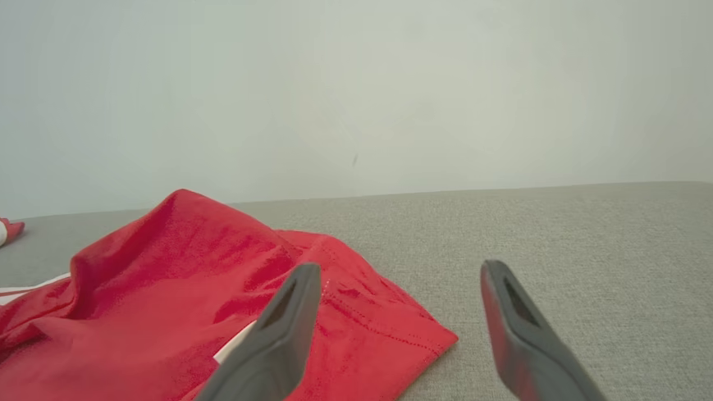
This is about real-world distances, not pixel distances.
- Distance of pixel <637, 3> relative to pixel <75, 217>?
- Straight line: 76.5 cm.
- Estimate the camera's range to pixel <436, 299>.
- Close to 26.9 cm.
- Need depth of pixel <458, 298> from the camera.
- 26.7 cm.
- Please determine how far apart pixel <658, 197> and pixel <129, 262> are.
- I'd say 49.7 cm.
